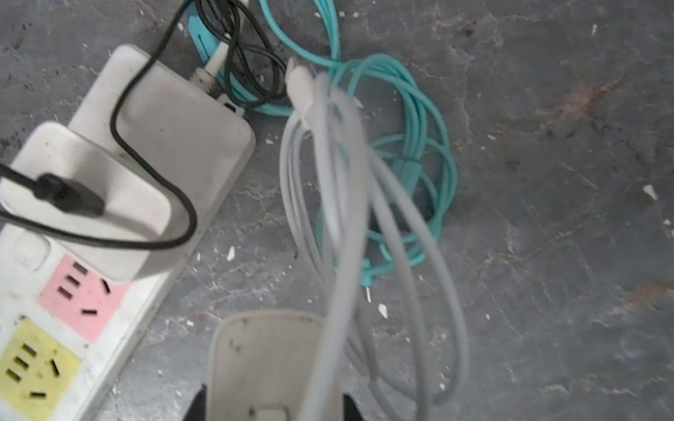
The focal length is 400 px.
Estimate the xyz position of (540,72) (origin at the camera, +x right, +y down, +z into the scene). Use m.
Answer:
(0.107, -0.071, 0.230)

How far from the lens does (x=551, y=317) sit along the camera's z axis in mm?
229

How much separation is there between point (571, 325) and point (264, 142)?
0.184m

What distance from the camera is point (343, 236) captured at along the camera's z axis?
82mm

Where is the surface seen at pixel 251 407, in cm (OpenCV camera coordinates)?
(-1.7, 3.5, 7.5)

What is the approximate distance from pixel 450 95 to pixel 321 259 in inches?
4.28

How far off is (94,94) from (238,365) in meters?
0.143

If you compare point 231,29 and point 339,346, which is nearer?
point 339,346

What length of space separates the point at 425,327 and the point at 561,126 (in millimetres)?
125

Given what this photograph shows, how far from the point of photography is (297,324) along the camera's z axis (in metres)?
0.079

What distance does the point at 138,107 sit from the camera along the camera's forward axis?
16.4 cm

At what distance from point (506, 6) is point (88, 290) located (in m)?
0.256

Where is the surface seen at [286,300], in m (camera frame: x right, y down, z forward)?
(-0.029, 0.044, 0.211)

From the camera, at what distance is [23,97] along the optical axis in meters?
0.193

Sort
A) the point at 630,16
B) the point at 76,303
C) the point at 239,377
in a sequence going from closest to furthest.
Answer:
the point at 239,377 < the point at 76,303 < the point at 630,16

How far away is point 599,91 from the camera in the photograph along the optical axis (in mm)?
234

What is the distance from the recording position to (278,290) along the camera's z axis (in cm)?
21.0

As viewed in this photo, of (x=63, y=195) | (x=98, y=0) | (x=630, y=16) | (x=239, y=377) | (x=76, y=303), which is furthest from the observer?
(x=630, y=16)

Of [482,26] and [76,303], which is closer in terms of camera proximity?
[76,303]

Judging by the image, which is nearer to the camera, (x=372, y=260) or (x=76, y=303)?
(x=76, y=303)

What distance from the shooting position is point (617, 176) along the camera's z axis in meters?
0.234

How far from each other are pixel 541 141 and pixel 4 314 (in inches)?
11.04

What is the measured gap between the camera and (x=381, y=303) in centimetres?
21.8
